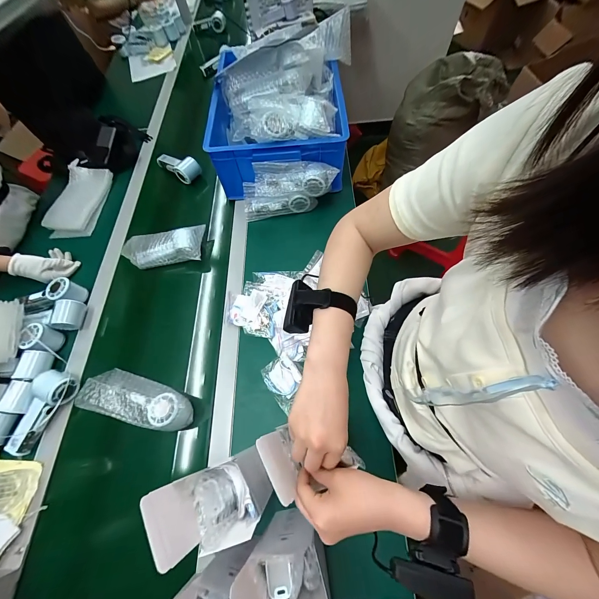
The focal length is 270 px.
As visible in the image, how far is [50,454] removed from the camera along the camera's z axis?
1.759ft

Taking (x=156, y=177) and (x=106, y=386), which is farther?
(x=156, y=177)

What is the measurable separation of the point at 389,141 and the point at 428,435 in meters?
1.471

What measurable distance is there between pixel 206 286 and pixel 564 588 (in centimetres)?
70.3

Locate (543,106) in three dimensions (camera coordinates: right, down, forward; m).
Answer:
(0.162, -0.128, 0.175)

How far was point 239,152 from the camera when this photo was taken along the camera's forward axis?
61.9 centimetres

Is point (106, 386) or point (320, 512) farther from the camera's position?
point (106, 386)

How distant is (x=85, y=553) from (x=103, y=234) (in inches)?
32.81

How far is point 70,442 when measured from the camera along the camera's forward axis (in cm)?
73.6

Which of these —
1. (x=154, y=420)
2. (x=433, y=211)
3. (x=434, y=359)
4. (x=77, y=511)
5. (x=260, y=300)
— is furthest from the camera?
(x=77, y=511)

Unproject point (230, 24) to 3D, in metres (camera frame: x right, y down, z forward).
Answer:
(-0.285, -1.130, 1.082)

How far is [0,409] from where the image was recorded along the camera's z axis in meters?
0.515

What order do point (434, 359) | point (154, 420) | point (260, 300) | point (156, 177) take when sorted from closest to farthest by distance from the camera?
1. point (434, 359)
2. point (154, 420)
3. point (260, 300)
4. point (156, 177)

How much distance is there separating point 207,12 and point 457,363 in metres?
1.633

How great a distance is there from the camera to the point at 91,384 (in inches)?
19.72

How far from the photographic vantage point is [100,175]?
32.08 inches

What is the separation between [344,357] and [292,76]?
0.641m

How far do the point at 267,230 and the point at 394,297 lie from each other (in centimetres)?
39.8

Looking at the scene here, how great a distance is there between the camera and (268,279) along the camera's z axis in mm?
642

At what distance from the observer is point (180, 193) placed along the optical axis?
937mm

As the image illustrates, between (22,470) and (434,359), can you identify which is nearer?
(434,359)

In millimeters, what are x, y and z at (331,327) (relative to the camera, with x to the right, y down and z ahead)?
(37, 33, 316)

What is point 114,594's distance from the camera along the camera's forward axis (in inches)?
26.14
